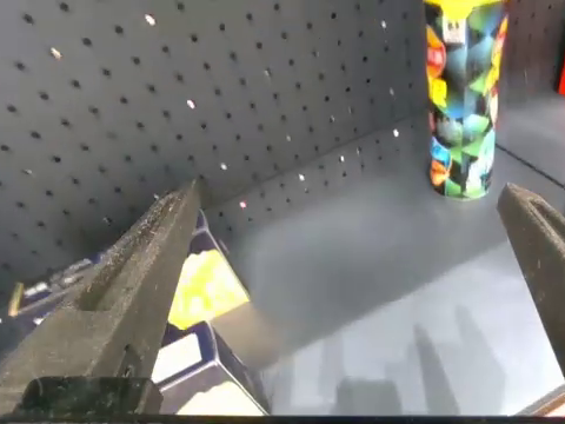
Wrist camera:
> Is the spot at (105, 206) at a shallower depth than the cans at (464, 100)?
no
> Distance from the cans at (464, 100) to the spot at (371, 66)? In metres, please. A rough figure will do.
around 0.11 m
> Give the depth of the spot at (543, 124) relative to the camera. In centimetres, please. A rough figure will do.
around 45 cm
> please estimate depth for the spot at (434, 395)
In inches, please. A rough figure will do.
around 11 in
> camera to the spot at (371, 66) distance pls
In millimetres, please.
around 387 mm
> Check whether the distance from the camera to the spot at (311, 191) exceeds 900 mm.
no
